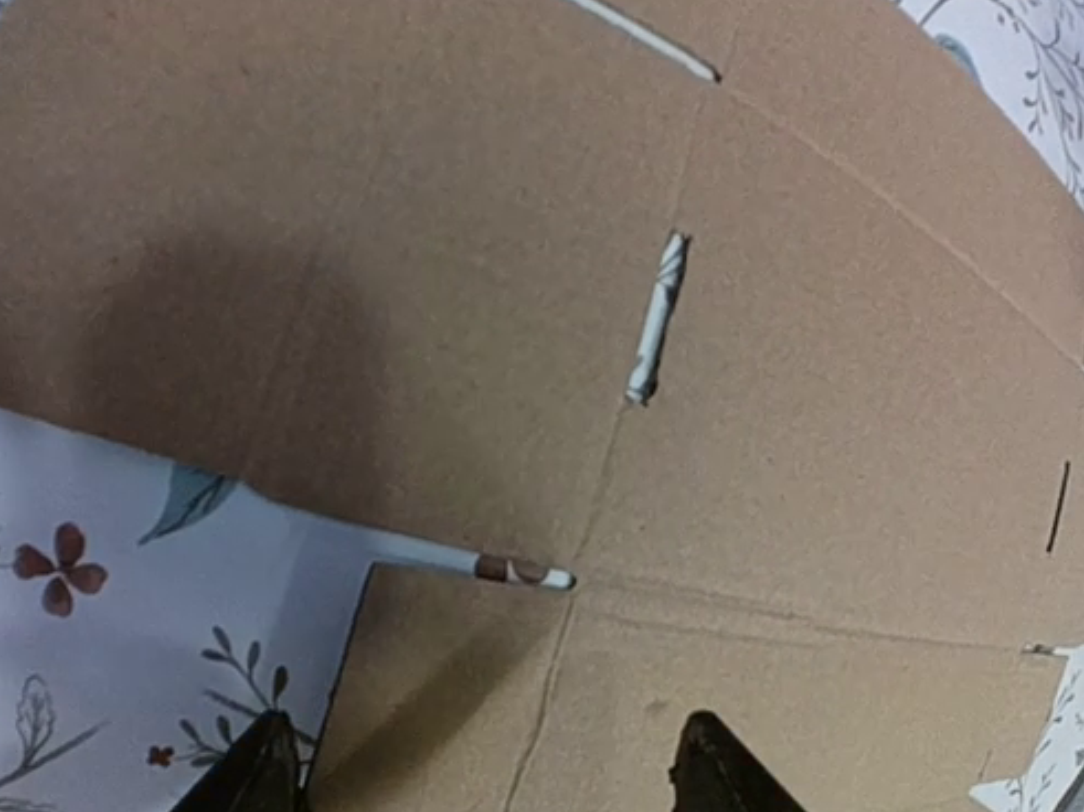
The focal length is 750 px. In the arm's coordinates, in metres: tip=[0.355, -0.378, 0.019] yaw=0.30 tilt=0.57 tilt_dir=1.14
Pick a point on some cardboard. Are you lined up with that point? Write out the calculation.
Cardboard: at (319, 206)
Going straight down, the gripper lands at: (439, 697)
Offset right in the picture ≈ -0.018 m
Offset up in the picture ≈ 0.075 m
Picture right, in the arm's axes = (cos(yaw), sin(yaw)) = (cos(0.30), sin(0.30)) = (0.955, 0.296)
Picture up, in the arm's axes = (-sin(yaw), cos(yaw)) = (-0.296, 0.955)
Move = offset right × picture right + offset up × picture up = -0.018 × (0.955, 0.296) + 0.075 × (-0.296, 0.955) = (-0.039, 0.066) m
Goal = tip + move = (0.355, -0.378) + (-0.039, 0.066) = (0.316, -0.312) m
Distance to move = √((-0.039)² + 0.066²) = 0.077 m
Lined up (within 0.02 m)? 0.077 ≥ 0.02, so no
